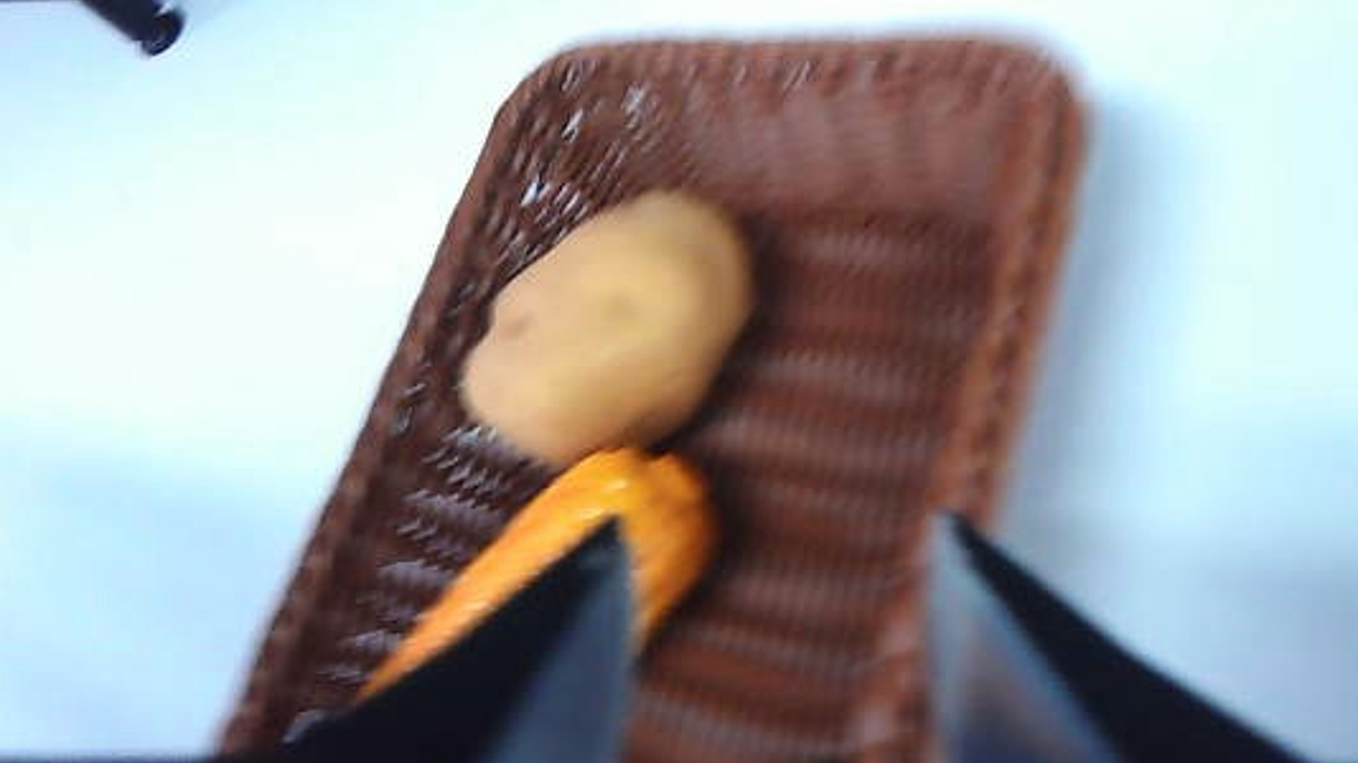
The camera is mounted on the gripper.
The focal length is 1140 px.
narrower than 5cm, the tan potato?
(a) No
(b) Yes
a
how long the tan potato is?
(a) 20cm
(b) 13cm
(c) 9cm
c
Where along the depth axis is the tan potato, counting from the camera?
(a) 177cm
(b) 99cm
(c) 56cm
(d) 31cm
d
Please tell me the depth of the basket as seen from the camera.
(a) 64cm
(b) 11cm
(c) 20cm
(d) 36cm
d
